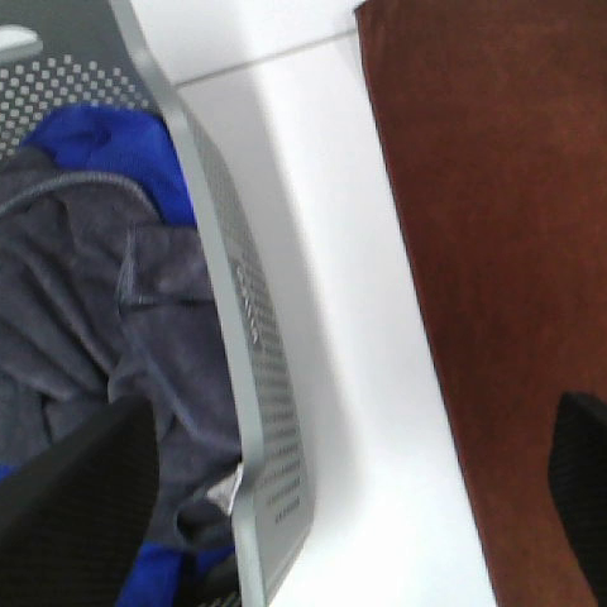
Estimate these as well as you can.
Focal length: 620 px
Question: If I want the fingers aimed exactly at the dark brown towel seen at [570, 139], how do I shift them without going forward?
Answer: right 16.7 centimeters, up 0.2 centimeters

Question: how much distance between gripper fingers and the blue cloth seen at [125, 142]
Answer: about 37.2 centimeters

Question: Left/right offset of the grey perforated basket seen at [58, 53] with respect to the end effector?
Answer: left 17.1 centimeters

Question: how much further forward from fingertips to the grey perforated basket seen at [58, 53]
Answer: about 29.9 centimeters

